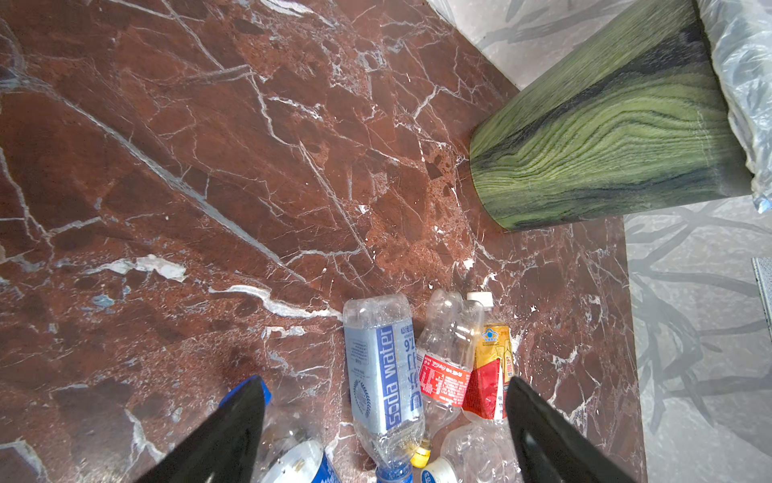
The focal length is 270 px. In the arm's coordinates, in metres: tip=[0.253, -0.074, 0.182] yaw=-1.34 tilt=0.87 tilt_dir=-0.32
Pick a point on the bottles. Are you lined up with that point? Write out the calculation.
Bottles: pixel (382, 376)
Going straight down, the gripper lands at: (276, 347)
Offset right in the picture ≈ 0.073 m
Offset up in the picture ≈ -0.020 m
Picture right, in the arm's axes = (cos(yaw), sin(yaw)) = (cos(-1.34), sin(-1.34)) = (0.229, -0.973)
Picture up, in the arm's axes = (-sin(yaw), cos(yaw)) = (0.973, 0.229)
Move = offset right · picture right + offset up · picture up = 0.073 · (0.229, -0.973) + (-0.020) · (0.973, 0.229) = (-0.003, -0.076) m
Target = tip + move = (0.253, -0.074) + (-0.003, -0.076) = (0.250, -0.150) m
Distance to move = √((-0.003)² + (-0.076)²) = 0.076 m
Lined up (within 0.02 m)? 0.076 ≥ 0.02, so no
